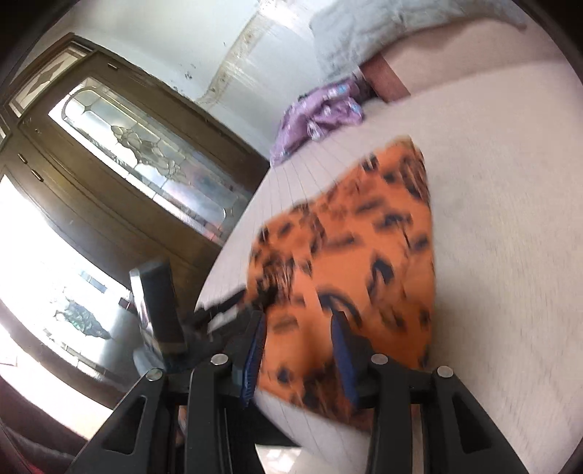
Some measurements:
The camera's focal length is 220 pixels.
1. Pixel (234, 281) is it farther from camera than pixel (179, 395)?
yes
2. What's the range from the camera to the purple cloth located at (321, 109)?
52.7 cm
3. What's the distance to pixel (327, 216) from the camera position?
23.8 cm
4. Calculate the distance from the purple cloth located at (321, 109) to pixel (327, 216).
46.7 cm
5. Pixel (259, 283) vs pixel (371, 268): is the first one farther from the camera?
yes
6. Say the depth of pixel (218, 243).
107.1 cm
